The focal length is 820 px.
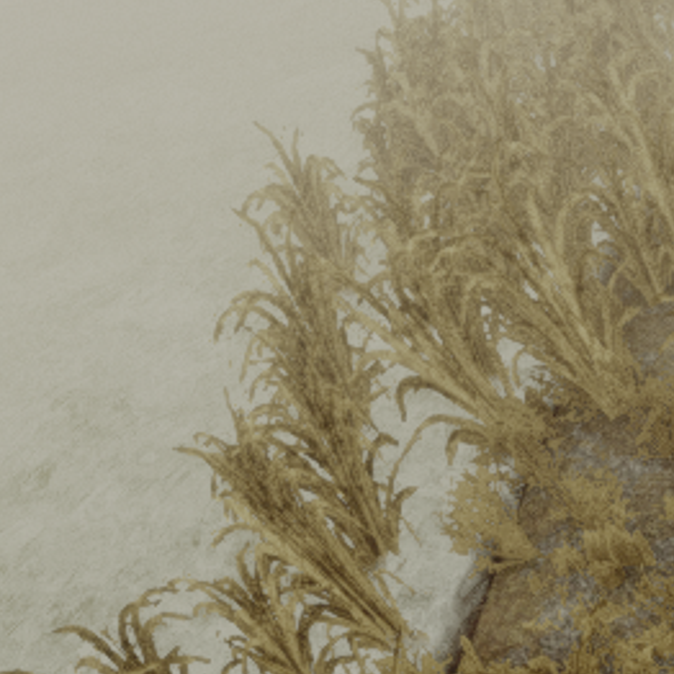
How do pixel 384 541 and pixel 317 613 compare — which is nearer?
pixel 317 613

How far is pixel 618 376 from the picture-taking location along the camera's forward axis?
474cm

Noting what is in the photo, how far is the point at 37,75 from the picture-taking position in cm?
2144

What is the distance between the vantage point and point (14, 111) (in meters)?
19.1

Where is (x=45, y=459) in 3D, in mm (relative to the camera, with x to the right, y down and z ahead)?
(-2682, 1123, 7449)

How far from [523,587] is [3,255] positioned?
9990mm

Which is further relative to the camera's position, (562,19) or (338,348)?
(562,19)

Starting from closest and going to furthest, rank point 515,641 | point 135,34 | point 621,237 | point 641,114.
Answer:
point 515,641 → point 621,237 → point 641,114 → point 135,34

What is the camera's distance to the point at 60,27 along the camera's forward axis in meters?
26.2

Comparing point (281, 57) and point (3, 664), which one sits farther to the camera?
point (281, 57)

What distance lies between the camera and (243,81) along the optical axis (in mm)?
14886

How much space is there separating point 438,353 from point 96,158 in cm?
1107

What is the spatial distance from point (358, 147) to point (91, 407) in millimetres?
4965

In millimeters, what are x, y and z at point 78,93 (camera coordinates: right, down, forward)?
(-5770, -5380, 18405)

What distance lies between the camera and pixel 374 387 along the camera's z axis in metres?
6.67

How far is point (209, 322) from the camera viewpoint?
27.6 feet

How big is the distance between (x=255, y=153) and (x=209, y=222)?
1.87m

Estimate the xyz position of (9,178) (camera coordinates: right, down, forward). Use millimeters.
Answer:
(-6003, -2871, 15028)

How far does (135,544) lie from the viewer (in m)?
6.13

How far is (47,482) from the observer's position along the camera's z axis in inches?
281

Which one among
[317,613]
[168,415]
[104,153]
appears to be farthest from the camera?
[104,153]

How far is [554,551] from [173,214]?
8.05 m

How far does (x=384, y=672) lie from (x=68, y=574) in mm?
3521
